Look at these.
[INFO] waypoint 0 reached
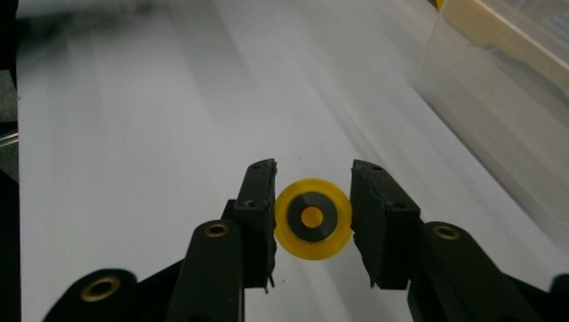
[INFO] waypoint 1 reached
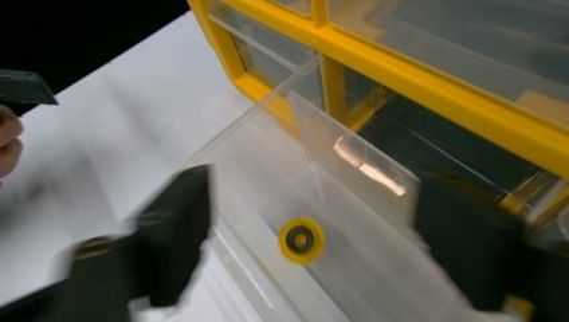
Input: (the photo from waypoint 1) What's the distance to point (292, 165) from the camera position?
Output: 25.0 centimeters.
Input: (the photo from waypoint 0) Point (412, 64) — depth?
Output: 22.0 centimeters.
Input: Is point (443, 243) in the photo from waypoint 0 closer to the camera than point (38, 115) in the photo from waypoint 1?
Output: Yes.
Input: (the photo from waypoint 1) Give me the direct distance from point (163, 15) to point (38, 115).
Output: 22.9 centimeters.
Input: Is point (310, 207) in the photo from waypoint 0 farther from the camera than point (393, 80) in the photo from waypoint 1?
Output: No.
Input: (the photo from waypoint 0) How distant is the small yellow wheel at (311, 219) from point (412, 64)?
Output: 18.4 centimeters.
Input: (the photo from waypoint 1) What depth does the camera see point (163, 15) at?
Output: 45.8 centimeters.
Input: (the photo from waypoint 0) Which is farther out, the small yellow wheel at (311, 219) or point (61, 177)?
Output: Point (61, 177).
